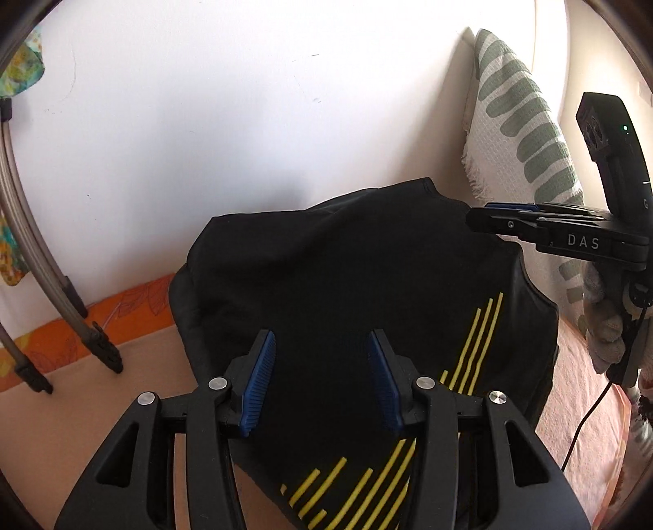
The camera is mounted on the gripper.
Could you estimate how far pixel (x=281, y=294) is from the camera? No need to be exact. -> around 6 inches
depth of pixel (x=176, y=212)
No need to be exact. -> around 9 inches
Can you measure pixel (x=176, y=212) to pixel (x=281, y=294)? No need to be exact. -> around 6 inches
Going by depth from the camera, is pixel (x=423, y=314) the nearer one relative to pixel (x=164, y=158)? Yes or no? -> yes
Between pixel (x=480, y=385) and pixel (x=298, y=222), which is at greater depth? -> pixel (x=298, y=222)
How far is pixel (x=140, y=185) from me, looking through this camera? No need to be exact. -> around 7 inches
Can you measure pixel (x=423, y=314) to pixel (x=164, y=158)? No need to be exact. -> around 10 inches
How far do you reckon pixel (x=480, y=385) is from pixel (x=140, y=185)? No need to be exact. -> around 13 inches
